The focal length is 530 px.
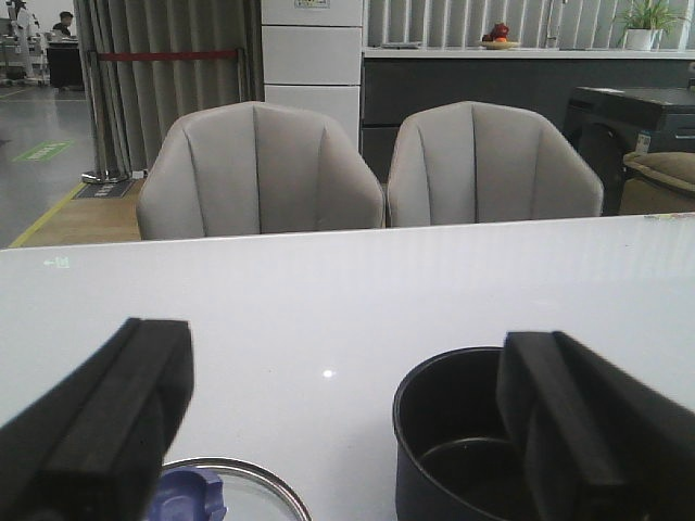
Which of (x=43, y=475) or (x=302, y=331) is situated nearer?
(x=43, y=475)

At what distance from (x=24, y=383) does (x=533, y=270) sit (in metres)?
0.641

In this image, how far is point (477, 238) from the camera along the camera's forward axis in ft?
2.903

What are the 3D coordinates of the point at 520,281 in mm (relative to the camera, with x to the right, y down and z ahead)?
(238, 63, 739)

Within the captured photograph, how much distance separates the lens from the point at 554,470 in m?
0.083

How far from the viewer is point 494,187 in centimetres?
123.0

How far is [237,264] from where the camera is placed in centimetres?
77.8

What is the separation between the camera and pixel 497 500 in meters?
0.397

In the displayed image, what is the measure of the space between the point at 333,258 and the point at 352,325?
190 millimetres

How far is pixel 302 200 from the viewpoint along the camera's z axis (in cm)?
114.8

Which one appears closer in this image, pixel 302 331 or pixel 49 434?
pixel 49 434

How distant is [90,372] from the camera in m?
0.088

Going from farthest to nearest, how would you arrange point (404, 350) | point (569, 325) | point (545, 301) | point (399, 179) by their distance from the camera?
point (399, 179) → point (545, 301) → point (569, 325) → point (404, 350)

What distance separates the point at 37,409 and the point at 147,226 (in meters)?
0.977

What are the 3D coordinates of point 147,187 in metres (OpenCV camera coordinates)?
(-0.379, -0.093, 1.008)

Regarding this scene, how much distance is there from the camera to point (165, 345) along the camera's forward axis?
97mm

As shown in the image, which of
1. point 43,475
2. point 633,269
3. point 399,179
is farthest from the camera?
point 399,179

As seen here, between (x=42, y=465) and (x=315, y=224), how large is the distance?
1087mm

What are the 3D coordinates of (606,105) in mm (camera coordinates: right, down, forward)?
(1007, -510, 2095)

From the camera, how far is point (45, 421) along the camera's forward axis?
7.6cm

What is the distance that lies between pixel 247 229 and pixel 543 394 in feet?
3.583

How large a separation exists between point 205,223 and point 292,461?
2.463ft

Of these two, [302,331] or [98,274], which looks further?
[98,274]
